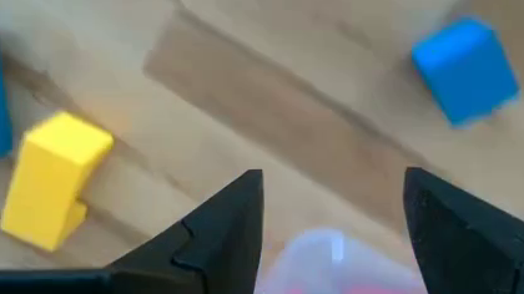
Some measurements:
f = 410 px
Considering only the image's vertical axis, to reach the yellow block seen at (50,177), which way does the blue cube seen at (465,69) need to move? down
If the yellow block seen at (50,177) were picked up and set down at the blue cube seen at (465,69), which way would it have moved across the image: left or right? right
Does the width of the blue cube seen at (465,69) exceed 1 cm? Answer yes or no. yes
